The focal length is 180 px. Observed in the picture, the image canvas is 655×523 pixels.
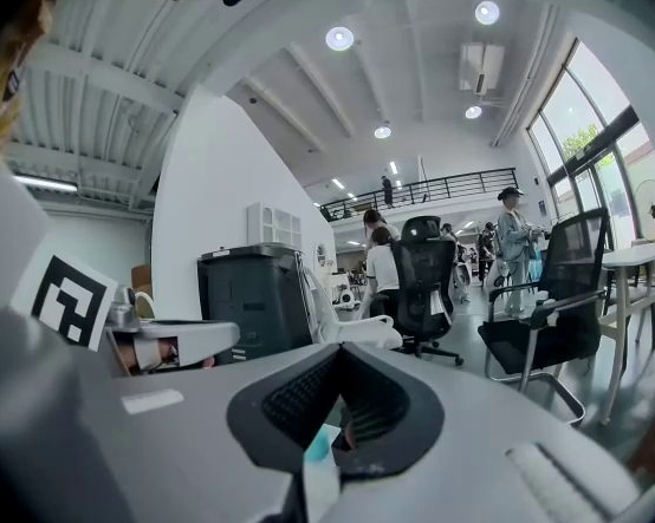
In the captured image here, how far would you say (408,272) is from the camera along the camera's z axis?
1064 mm

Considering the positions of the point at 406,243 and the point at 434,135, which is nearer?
the point at 406,243

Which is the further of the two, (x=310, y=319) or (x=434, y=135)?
(x=434, y=135)

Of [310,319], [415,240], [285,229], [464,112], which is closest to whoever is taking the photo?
[415,240]

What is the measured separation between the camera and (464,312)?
2.195 meters

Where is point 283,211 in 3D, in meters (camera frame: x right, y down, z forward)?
(-0.719, -0.795, 2.782)

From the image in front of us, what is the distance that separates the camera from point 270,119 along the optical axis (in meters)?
4.290

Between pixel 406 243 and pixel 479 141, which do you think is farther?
pixel 479 141

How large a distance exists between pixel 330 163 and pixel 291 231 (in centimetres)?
405.8

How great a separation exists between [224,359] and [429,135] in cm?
642.0

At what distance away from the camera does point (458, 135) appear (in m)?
3.659

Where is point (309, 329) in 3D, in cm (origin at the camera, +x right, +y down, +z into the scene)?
(-12.4, 45.2, 113.8)

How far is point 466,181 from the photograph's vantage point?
3.852m

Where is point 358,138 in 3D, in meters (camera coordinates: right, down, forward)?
(0.973, -4.019, 5.048)

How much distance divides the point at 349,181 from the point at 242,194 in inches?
184.63

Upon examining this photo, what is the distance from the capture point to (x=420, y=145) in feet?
14.171

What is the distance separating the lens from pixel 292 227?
2964 mm

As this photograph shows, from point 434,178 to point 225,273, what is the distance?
569.6 centimetres

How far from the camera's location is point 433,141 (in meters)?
4.084

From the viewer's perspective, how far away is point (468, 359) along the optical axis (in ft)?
3.492

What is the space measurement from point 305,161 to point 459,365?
270.60 inches

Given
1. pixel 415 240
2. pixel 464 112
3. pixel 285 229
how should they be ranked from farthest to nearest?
pixel 464 112 → pixel 285 229 → pixel 415 240

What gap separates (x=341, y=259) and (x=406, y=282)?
532.5cm
